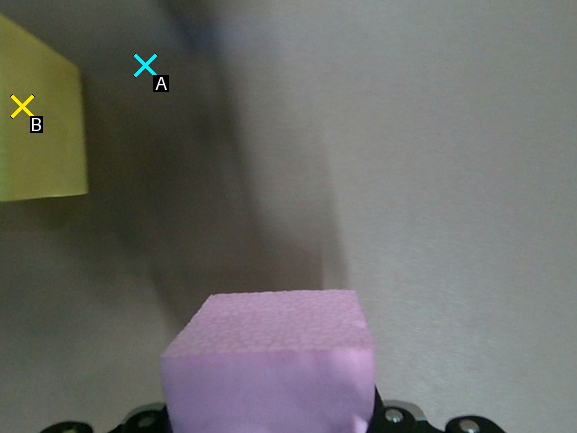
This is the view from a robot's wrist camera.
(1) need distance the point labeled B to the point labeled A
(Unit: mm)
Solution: 62 millimetres
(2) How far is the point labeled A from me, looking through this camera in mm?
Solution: 191 millimetres
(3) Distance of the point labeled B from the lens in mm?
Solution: 143 millimetres
